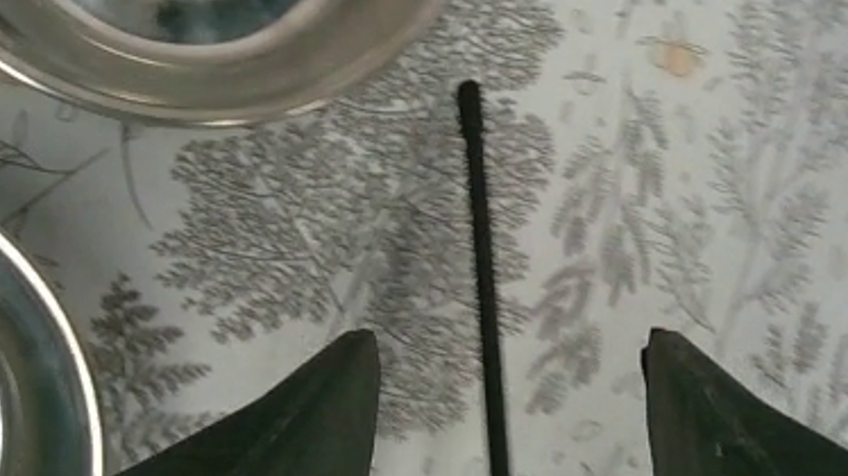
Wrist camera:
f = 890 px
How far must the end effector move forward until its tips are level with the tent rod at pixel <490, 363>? 60 mm along the approach axis.
